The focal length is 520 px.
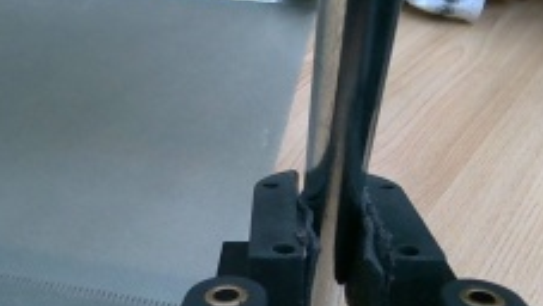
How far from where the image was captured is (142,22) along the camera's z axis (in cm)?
32.4

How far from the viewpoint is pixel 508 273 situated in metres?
0.196

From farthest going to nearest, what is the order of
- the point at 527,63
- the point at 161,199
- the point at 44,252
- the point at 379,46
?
the point at 527,63 > the point at 161,199 > the point at 44,252 > the point at 379,46

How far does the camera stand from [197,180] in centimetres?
22.9

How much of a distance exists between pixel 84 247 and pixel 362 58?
16.3 cm

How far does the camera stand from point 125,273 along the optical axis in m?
0.194

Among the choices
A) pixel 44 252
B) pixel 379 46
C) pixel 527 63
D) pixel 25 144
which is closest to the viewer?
pixel 379 46

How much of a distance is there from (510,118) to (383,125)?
0.066 metres

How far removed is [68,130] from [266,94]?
0.100m

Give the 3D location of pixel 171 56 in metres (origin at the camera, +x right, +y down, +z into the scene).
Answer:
(-0.057, -0.055, 0.299)

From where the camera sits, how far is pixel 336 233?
3.67 inches

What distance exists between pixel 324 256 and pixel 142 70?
0.219 m

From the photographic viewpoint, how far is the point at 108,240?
0.206 metres

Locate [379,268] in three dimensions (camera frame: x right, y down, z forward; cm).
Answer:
(1.7, 1.8, 7.9)

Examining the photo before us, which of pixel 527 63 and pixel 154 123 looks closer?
pixel 154 123

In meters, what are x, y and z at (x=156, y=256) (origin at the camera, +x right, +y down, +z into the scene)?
(-0.045, 0.041, 0.200)

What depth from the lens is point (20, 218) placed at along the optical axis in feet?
0.698

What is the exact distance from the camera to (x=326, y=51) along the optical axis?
0.076 metres

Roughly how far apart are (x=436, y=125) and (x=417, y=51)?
0.066 metres

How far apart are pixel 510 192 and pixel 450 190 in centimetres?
2.6

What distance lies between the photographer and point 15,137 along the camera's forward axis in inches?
9.78

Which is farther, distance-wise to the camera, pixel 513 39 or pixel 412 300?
pixel 513 39

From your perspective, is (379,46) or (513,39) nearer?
(379,46)
